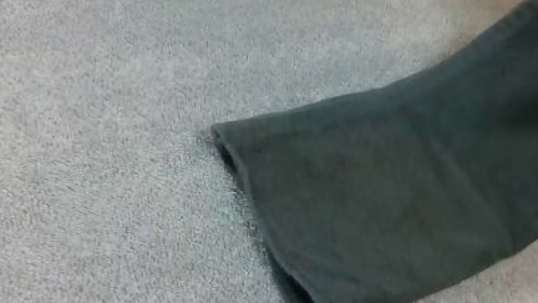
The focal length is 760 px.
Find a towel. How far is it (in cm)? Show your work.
Location: (390, 191)
Edges: (418, 74), (499, 259)
Apparent span = √((499 - 418)² + (259 - 74)²) = 202 px
Real span ≈ 12.3 cm
Distance from the camera = focal length · real span / apparent span = 760 · 12.3 / 202 = 46.3 cm
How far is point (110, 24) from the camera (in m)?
0.36
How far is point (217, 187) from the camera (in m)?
0.36
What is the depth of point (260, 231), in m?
0.37
